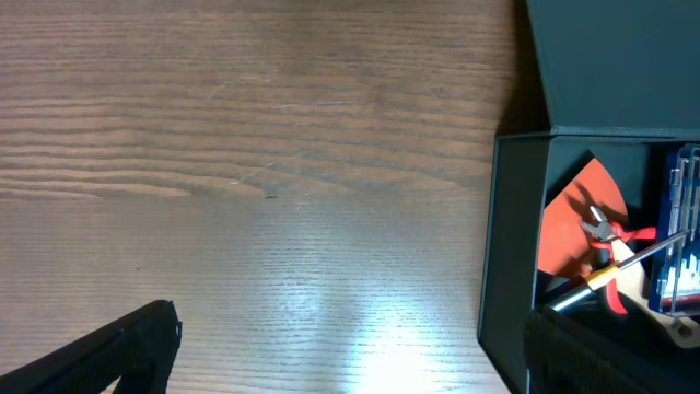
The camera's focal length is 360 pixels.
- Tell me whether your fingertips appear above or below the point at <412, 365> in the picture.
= above
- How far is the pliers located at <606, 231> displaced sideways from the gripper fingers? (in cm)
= right 19.1
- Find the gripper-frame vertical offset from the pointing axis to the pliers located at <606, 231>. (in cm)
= down 6.7
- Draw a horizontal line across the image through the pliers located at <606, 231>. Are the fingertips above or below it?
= below
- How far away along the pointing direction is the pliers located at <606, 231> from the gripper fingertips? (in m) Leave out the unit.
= 0.156
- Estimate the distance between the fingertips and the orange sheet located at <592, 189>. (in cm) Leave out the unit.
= 27.1
